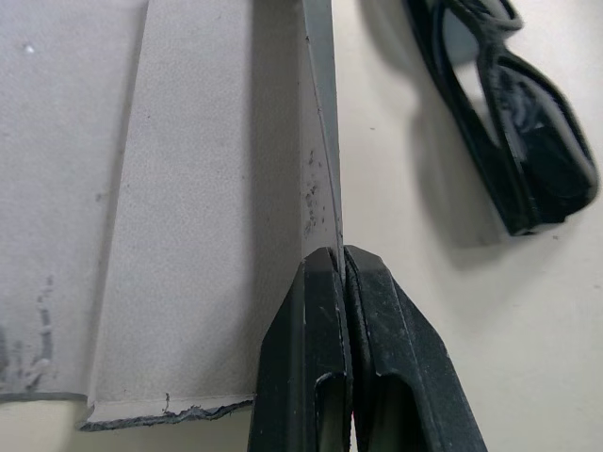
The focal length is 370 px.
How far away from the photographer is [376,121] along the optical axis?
5.38 inches

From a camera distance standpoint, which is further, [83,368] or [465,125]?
[465,125]

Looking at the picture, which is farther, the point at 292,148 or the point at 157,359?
the point at 292,148

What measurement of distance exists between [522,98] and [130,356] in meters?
0.146

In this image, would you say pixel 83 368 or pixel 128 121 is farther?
pixel 128 121

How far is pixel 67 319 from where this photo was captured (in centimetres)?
10.4

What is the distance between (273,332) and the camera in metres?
0.065

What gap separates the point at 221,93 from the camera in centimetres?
13.9

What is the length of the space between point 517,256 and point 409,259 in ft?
0.124

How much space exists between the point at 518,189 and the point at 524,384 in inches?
2.27

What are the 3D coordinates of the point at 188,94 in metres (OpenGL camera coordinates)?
(-0.042, 0.050, -0.138)

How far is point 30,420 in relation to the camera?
0.305 ft

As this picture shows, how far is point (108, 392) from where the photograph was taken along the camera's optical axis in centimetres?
9.7

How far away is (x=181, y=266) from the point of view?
0.109 m

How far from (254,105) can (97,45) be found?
0.059 m

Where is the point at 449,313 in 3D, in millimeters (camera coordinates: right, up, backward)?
(46, -26, -114)

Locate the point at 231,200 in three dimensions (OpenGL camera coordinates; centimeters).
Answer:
(-2.3, 0.9, -12.1)

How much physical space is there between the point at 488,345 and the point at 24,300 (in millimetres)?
138

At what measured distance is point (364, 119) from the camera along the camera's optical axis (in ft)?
0.445

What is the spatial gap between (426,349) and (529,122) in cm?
9.7

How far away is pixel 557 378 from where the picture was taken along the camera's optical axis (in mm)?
109
